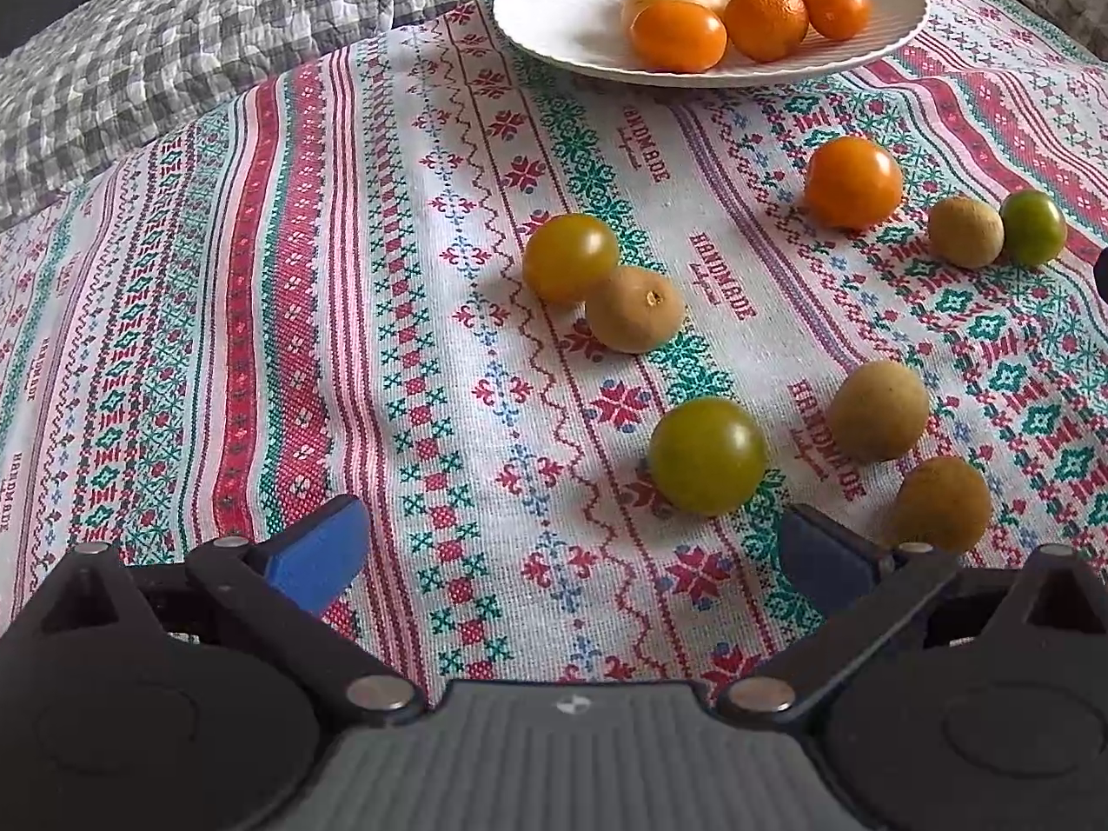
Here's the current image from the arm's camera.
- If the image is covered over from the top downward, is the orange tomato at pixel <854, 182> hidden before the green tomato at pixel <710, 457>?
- Yes
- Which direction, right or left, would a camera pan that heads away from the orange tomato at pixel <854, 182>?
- Left
